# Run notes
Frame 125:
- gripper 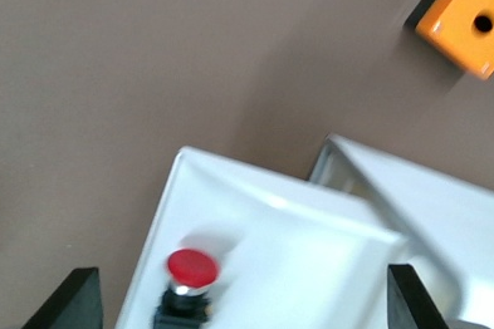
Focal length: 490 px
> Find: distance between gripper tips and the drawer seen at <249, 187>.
The fingertips are 148 mm from the drawer seen at <249, 187>.
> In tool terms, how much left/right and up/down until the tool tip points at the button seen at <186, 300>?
Jog 50 mm to the left and 102 mm down.
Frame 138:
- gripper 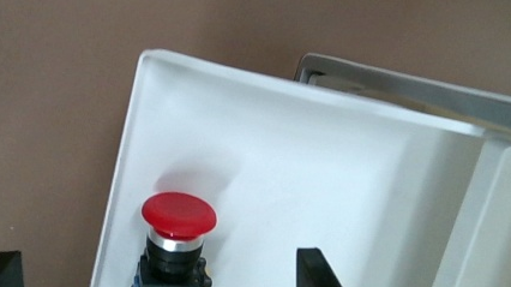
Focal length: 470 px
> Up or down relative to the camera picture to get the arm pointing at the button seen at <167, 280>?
Down.
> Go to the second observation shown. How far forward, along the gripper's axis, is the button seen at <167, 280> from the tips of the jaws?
65 mm more.
